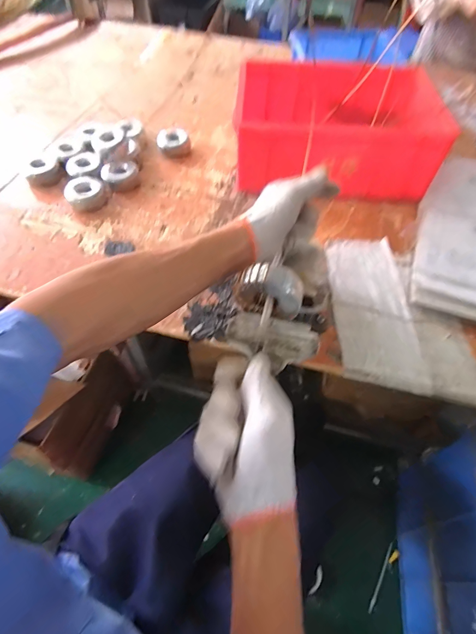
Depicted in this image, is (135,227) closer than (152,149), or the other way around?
(135,227)

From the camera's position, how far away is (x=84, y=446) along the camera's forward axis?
1.027 meters

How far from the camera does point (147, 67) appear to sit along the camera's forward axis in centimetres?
109.3

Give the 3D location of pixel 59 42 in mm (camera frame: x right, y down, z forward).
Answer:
(-613, -945, 1243)

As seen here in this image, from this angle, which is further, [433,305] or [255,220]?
[433,305]

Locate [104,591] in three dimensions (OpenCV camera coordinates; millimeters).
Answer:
(-169, 349, 459)

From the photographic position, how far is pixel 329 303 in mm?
582

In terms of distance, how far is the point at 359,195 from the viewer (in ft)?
2.448

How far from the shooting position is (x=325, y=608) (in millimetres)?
968

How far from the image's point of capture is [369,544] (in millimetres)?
1042

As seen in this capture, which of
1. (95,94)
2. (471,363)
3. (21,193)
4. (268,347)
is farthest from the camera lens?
(95,94)

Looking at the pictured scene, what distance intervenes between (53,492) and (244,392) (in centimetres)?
104.5

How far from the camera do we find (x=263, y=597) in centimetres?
28.7

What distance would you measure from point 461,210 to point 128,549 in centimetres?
82.9

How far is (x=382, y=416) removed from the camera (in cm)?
111.9

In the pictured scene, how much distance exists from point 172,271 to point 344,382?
87.2 cm

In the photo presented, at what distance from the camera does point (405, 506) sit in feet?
3.392

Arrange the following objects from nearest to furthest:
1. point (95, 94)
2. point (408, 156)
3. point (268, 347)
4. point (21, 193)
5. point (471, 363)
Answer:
point (268, 347)
point (471, 363)
point (408, 156)
point (21, 193)
point (95, 94)

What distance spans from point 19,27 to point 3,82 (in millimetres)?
439

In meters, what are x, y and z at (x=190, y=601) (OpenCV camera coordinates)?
(-0.059, 0.353, 0.448)

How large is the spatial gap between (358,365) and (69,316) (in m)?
0.392

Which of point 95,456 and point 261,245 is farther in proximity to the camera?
point 95,456

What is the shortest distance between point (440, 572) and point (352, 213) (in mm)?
811
